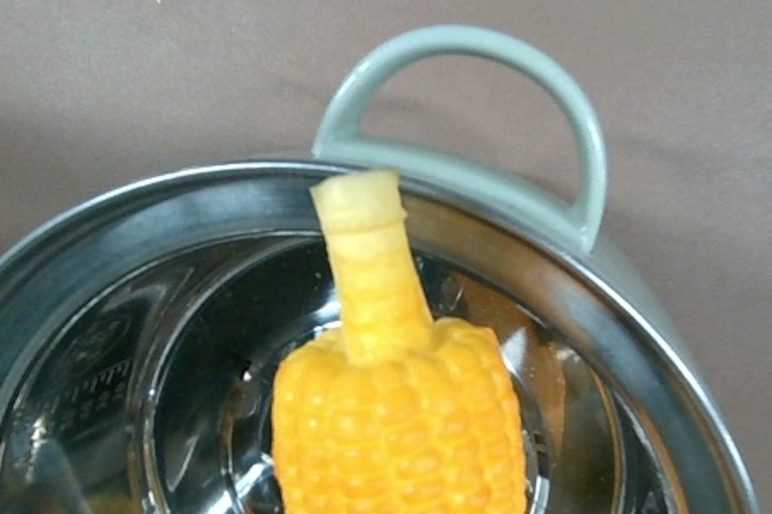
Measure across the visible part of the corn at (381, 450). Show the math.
Real span: about 4.5 cm
Opposite edges: (276, 460), (519, 438)
Apparent span = sqrt((519 - 276)^2 + (460 - 438)^2) = 244 px
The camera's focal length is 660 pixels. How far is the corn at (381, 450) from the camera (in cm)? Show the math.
Depth = focal length * real span / apparent span = 660 * 4.5 / 244 = 12.2 cm
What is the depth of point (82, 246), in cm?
15.4
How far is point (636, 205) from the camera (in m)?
0.273
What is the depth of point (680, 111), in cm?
26.2
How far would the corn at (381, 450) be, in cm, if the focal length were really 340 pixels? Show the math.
Depth = focal length * real span / apparent span = 340 * 4.5 / 244 = 6.3 cm
